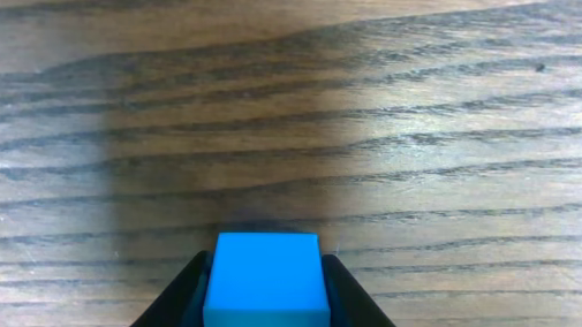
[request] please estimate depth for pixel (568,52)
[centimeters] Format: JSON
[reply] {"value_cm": 8.3}
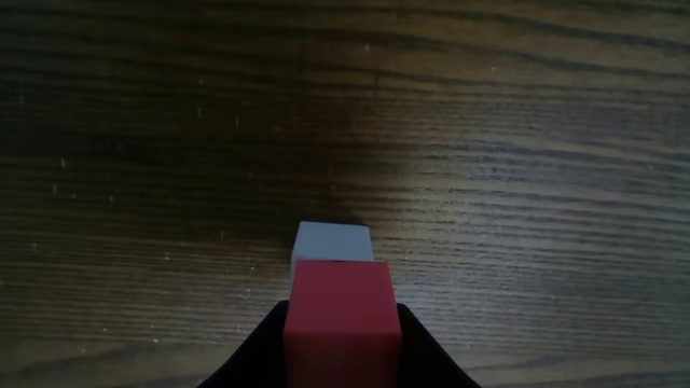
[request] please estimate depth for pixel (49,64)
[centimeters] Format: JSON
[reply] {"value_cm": 11.4}
